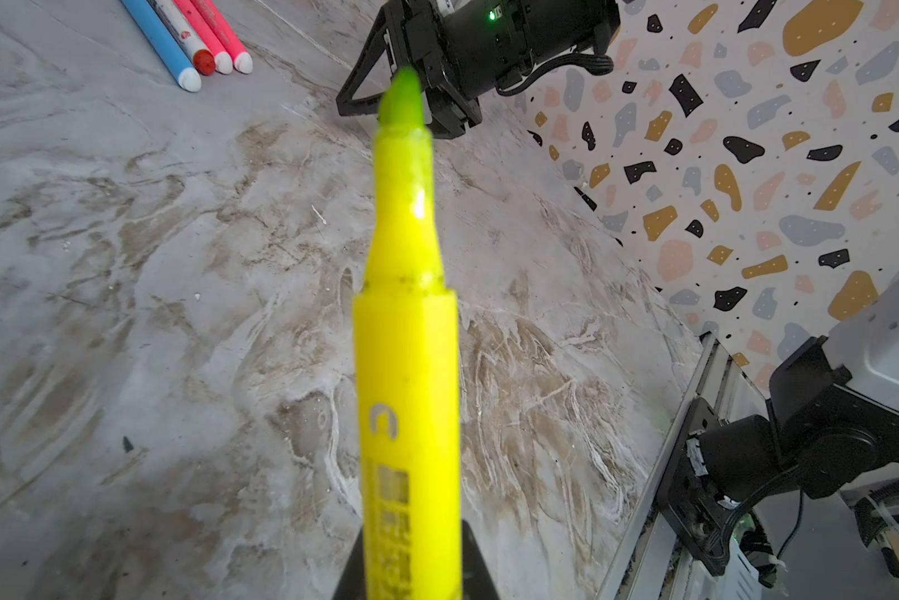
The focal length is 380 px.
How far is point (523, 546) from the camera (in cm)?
23.2
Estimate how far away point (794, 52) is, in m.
0.477
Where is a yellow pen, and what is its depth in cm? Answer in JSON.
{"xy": [404, 303], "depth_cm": 4.9}
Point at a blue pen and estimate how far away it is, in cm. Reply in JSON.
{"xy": [151, 26], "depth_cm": 27.5}
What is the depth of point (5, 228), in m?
0.174
